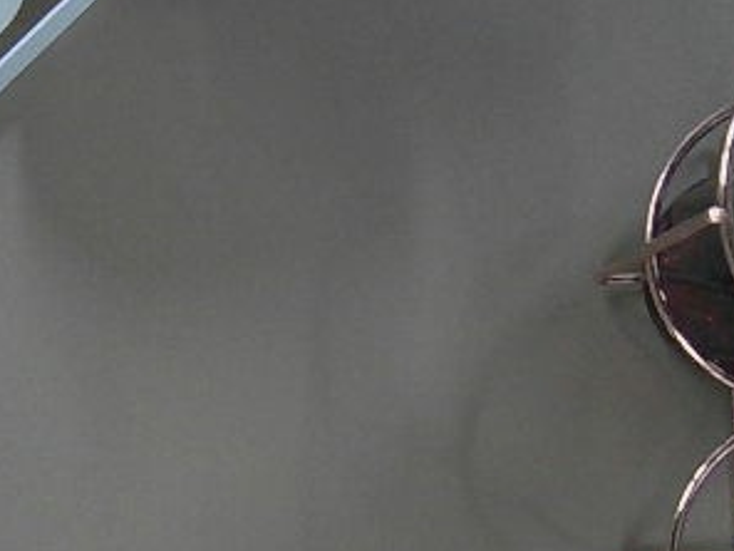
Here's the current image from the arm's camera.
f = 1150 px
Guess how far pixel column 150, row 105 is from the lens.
Roughly 0.380m from the viewpoint.

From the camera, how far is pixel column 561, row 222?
0.379m from the camera.

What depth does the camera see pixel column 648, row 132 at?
Close to 0.384m.

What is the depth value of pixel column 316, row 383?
The camera is 0.368m from pixel column 316, row 383.

